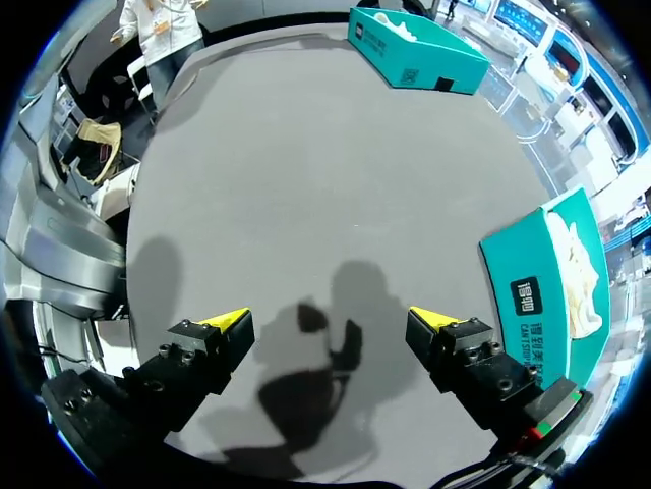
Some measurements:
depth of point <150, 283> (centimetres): 26
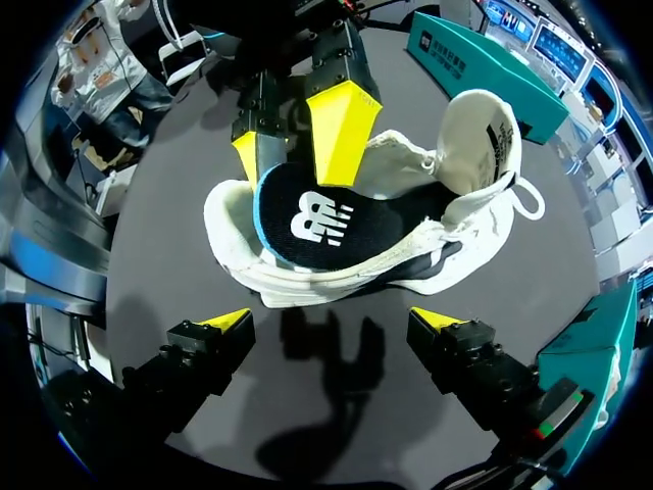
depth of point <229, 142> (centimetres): 27
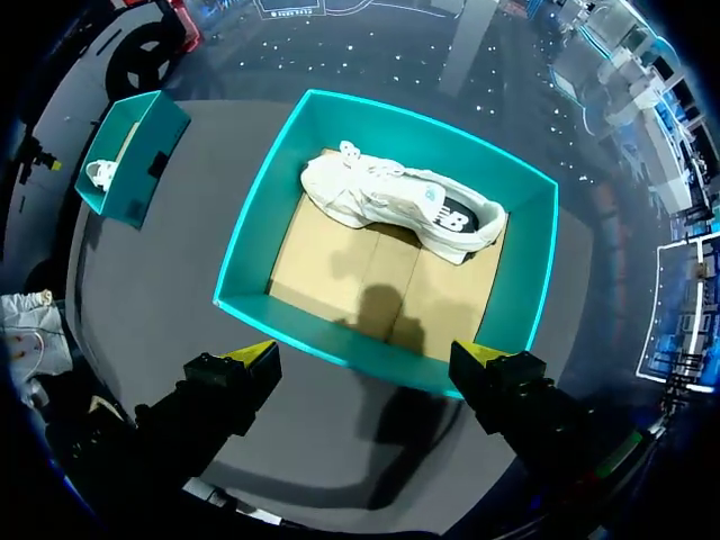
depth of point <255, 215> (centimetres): 26
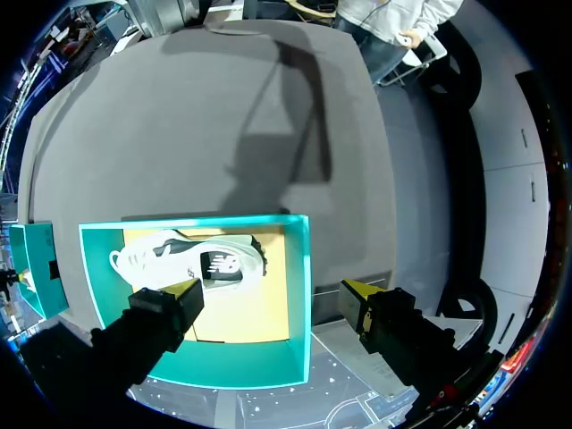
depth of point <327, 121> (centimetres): 38
